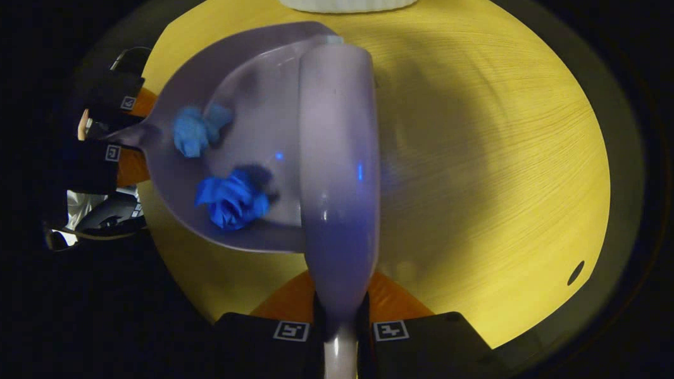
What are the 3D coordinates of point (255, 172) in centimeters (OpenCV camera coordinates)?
(-7.3, -1.8, 17.2)

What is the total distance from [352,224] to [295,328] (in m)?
0.059

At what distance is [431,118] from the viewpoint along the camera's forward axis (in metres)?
0.154

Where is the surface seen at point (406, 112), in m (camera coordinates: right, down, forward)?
(0.060, -0.076, 0.156)

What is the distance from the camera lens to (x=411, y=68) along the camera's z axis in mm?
149

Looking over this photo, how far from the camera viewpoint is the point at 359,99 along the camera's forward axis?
0.289ft

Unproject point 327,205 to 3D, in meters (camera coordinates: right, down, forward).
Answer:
(-0.004, 0.008, 0.088)

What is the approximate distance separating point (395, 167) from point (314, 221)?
10.0cm

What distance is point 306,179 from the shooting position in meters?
0.092

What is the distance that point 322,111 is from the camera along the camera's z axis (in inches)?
3.43

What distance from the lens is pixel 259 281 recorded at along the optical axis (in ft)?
0.653

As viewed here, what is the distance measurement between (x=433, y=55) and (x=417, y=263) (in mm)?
235

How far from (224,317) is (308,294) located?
0.164 feet

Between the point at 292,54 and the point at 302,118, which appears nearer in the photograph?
the point at 302,118

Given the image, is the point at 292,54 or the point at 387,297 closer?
the point at 387,297

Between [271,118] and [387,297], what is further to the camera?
[271,118]

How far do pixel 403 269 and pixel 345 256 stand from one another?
4.47 inches

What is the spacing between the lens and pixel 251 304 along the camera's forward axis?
206mm

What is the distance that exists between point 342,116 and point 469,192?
14.5cm

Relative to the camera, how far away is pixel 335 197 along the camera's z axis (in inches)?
3.45

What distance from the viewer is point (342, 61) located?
86mm

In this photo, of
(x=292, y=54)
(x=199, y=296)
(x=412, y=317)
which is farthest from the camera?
(x=199, y=296)

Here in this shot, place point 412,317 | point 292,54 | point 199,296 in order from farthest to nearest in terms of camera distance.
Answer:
point 199,296 > point 292,54 > point 412,317
